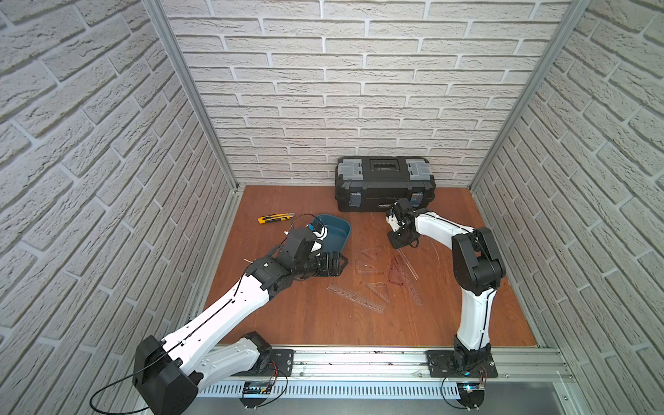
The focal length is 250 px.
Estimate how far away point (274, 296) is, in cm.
54.2
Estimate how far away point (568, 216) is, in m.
0.742
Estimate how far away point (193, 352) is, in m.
0.408
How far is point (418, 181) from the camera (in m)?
1.008
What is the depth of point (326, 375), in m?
0.743
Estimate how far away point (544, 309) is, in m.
0.831
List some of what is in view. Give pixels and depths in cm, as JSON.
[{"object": "clear set square triangle", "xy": [361, 267], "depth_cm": 95.4}, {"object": "clear small triangle ruler", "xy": [380, 290], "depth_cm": 90.3}, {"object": "yellow utility knife", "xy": [273, 217], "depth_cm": 109.7}, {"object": "black plastic toolbox", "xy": [398, 184], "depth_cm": 99.9}]
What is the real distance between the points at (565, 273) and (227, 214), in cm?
128.8
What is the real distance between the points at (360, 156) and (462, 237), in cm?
65.9
